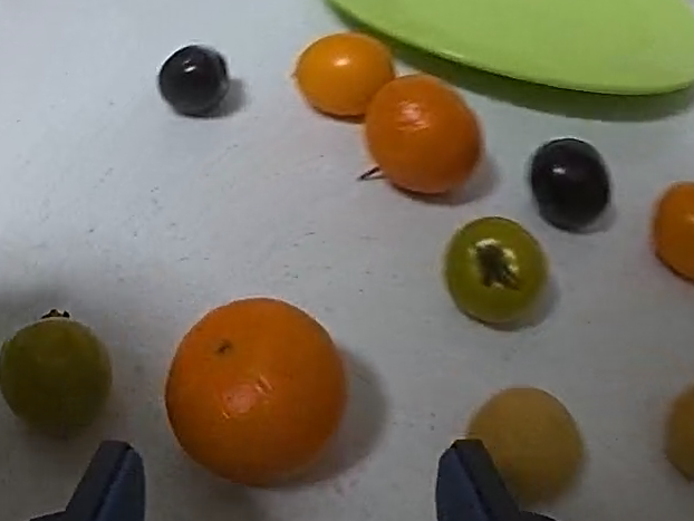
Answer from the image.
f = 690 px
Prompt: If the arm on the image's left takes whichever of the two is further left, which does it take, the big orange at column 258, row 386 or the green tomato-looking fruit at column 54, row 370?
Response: the green tomato-looking fruit

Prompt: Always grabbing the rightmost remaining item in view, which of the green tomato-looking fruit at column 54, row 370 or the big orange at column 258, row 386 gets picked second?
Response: the green tomato-looking fruit

